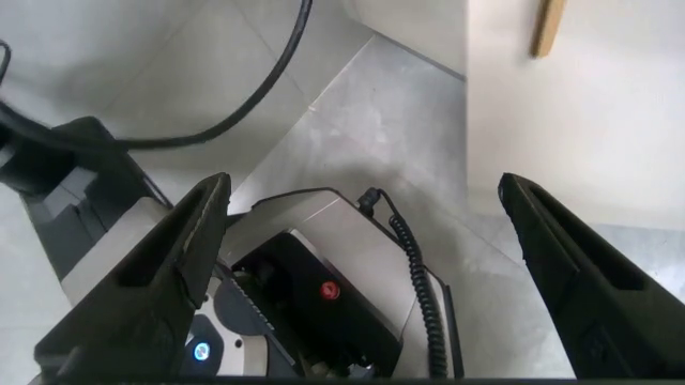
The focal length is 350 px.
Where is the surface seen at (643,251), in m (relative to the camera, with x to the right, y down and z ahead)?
(0.496, 0.099, 0.567)

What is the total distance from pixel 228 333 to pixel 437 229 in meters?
0.464

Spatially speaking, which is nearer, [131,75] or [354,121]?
[131,75]

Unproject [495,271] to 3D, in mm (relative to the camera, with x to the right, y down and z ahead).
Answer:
(285, 148, 646)

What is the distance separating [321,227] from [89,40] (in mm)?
439

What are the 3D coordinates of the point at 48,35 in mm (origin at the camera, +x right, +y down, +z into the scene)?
(-392, -208, 461)

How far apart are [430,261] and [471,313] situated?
0.390 feet

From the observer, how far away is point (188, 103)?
656 millimetres

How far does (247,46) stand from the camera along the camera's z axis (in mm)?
661

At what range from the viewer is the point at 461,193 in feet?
2.319

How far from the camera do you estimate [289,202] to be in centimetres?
62.0

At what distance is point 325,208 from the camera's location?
59.2 centimetres

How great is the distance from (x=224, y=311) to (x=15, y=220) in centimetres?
42.8

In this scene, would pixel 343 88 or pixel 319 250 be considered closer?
pixel 319 250

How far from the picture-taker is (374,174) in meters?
0.789

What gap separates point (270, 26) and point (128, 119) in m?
0.307

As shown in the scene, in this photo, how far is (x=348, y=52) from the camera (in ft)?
2.750

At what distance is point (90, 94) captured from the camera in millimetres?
538

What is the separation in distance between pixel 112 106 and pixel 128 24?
139mm

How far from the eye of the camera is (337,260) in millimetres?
574
